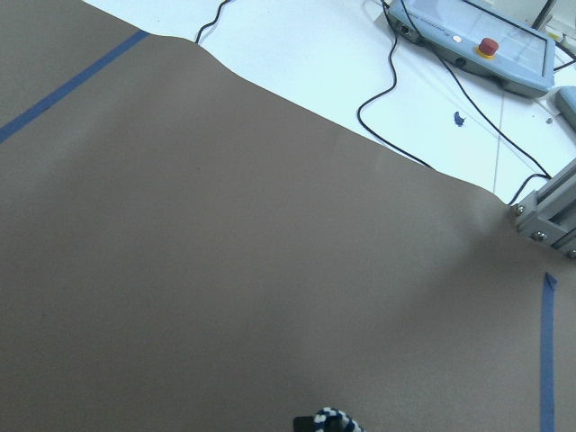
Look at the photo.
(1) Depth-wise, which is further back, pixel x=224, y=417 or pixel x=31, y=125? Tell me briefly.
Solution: Pixel x=31, y=125 is further.
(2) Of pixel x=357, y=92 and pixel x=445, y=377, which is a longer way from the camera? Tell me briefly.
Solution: Pixel x=357, y=92, by depth.
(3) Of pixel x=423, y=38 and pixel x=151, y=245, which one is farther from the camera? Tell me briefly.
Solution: Pixel x=423, y=38.
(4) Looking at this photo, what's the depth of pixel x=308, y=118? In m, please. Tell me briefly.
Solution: Roughly 0.371 m.
